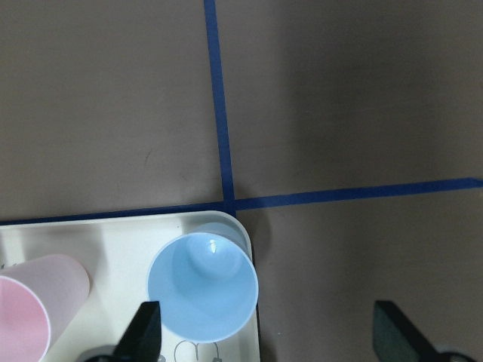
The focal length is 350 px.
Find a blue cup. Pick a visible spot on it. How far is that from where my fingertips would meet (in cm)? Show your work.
Where the fingertips would meet: at (270, 307), depth ≈ 16.0 cm
Blue cup: at (201, 277), depth ≈ 28.4 cm
Ahead = object depth − fingertip depth = 28.4 − 16.0 = 12.4 cm
Right of the fingertips ≈ -4.7 cm
Down from the fingertips ≈ 2.0 cm
Distance = √(ahead² + right² + down²) = √(12.4² + (-4.7)² + 2.0²) = 13.4 cm
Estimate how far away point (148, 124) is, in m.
0.28
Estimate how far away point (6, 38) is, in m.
0.27
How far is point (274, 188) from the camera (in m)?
0.28
